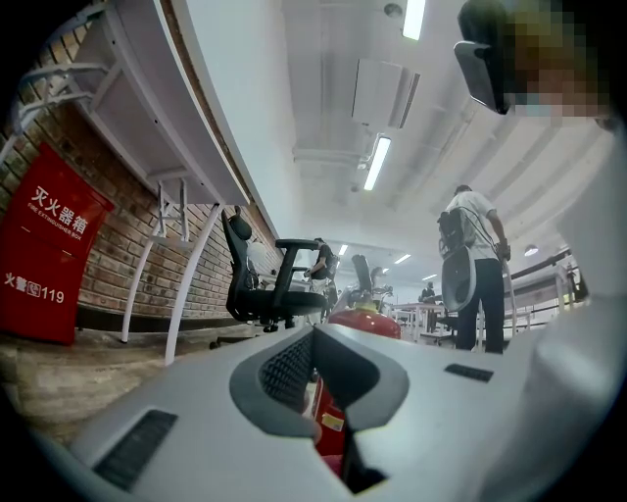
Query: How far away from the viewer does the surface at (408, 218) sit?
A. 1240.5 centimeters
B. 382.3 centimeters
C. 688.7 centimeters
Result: B
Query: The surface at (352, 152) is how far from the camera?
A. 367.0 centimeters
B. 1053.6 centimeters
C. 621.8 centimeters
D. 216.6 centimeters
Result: D
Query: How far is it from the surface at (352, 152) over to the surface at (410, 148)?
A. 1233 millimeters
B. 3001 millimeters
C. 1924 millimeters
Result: A
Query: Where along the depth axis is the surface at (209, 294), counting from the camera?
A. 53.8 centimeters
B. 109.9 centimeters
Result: B
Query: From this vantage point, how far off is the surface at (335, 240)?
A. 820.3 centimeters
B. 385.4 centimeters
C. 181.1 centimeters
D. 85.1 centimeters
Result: B
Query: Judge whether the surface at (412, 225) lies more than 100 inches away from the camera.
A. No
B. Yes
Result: B
